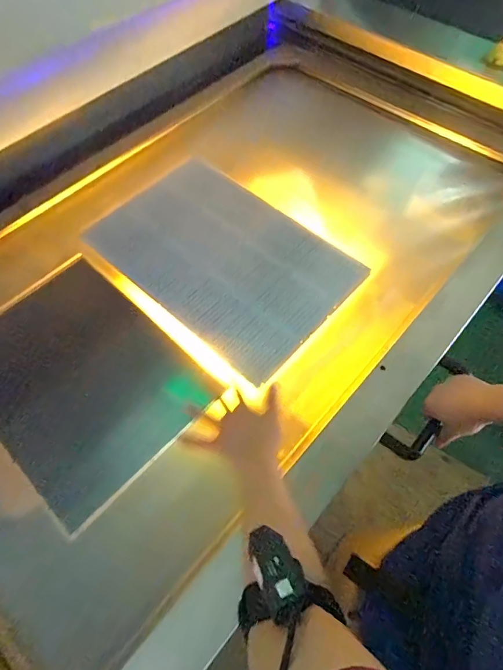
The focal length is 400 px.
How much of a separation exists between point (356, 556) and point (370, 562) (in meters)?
0.019

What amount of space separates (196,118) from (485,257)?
2.694ft

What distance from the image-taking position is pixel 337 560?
0.560 metres

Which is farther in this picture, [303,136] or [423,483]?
[303,136]

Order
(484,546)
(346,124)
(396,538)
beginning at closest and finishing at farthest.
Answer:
(484,546) → (396,538) → (346,124)

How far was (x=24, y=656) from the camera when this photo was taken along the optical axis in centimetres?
52.1

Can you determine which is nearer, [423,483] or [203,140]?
[423,483]

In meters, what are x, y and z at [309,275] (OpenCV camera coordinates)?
(0.118, -0.120, 0.811)

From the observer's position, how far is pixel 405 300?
948 mm

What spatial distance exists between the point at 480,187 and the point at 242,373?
28.91 inches

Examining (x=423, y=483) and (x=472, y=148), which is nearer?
(x=423, y=483)

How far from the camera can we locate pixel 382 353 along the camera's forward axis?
0.709 m

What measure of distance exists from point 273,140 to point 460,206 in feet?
1.791

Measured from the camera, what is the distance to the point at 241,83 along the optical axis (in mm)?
1091

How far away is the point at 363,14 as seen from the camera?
130.0 centimetres

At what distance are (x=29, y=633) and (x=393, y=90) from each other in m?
1.378

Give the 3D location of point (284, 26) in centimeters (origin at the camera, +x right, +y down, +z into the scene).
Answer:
(9.6, -90.5, 117.3)

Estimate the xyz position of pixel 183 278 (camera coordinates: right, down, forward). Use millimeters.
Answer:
(-135, -113, 794)

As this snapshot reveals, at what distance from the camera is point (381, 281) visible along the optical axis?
96.8 cm

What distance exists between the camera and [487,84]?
3.085ft

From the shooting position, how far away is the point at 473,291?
728 mm

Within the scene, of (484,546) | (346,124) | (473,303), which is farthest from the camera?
(346,124)

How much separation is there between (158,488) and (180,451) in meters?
0.066
